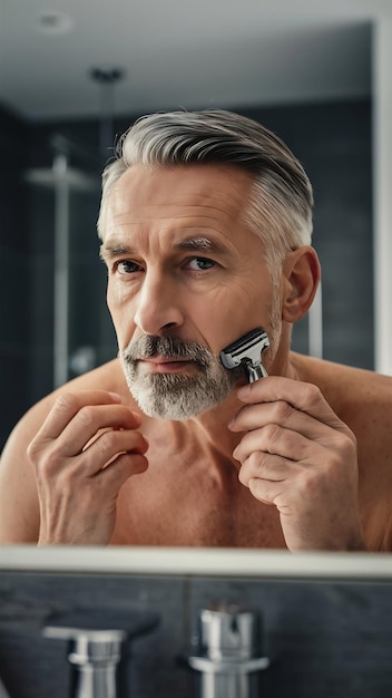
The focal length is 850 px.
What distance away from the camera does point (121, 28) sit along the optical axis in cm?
72

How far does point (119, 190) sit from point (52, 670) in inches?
14.1

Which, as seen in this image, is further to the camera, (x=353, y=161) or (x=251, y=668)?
(x=353, y=161)

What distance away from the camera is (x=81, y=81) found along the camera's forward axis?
27.9 inches

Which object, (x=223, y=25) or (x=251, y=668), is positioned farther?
(x=223, y=25)

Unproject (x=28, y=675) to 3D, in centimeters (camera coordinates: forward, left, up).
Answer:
(59, 12, -23)

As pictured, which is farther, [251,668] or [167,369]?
[167,369]

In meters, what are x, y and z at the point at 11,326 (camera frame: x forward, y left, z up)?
(0.74, 0.16, 0.02)

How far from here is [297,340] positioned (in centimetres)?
66

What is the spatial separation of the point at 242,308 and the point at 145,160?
14cm

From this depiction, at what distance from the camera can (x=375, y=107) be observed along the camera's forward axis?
671 millimetres

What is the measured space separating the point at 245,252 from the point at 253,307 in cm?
4

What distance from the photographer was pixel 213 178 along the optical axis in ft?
2.10

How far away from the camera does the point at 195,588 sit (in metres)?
0.57

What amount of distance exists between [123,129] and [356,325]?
9.6 inches

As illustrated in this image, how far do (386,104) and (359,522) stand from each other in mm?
323

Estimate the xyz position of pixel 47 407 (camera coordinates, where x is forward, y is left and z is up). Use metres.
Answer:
(0.71, 0.12, -0.05)

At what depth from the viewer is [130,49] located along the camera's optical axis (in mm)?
727

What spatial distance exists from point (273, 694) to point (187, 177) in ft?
1.21

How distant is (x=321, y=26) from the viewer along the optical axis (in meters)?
0.70

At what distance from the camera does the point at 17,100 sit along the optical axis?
2.39 ft
